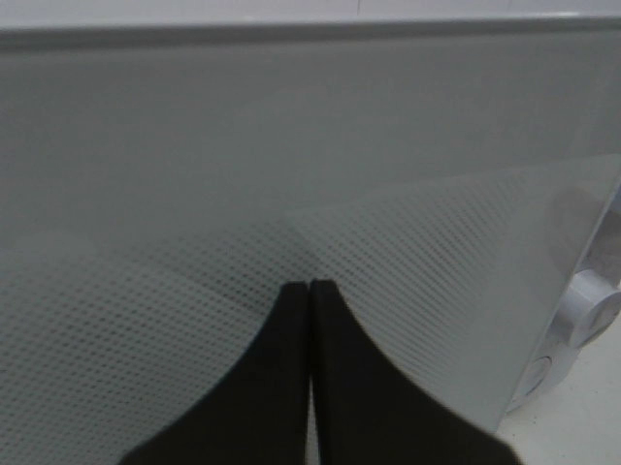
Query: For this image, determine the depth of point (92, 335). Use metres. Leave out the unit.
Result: 0.105
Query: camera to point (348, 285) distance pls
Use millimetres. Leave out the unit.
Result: 133
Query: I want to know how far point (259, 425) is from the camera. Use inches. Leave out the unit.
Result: 2.5
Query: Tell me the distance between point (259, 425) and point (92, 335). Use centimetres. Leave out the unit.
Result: 5.8
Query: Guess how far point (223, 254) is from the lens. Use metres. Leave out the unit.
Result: 0.111
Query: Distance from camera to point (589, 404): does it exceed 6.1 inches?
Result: Yes
